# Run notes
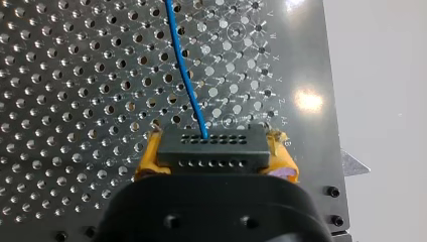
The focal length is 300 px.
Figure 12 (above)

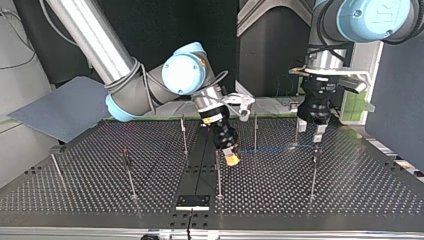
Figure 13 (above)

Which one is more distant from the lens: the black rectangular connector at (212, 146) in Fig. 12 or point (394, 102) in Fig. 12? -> point (394, 102) in Fig. 12
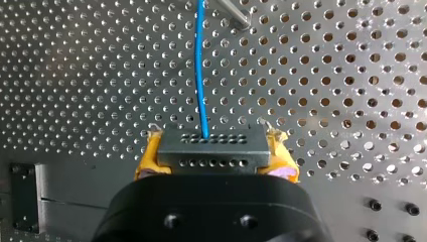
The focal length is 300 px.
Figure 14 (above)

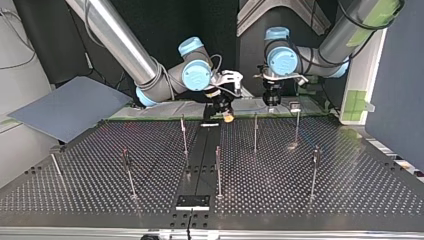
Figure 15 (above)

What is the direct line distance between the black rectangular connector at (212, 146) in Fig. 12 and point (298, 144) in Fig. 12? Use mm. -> 212 mm
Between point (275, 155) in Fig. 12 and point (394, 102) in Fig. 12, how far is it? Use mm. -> 269 mm
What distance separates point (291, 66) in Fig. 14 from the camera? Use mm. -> 313 mm
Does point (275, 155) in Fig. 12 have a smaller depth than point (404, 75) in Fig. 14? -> yes
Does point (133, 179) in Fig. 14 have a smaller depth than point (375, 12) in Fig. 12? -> no
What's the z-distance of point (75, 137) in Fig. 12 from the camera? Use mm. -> 296 mm
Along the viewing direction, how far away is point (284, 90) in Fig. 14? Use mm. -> 318 mm
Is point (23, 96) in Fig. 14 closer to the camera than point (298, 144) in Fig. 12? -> no
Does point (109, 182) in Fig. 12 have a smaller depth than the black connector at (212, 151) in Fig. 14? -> no
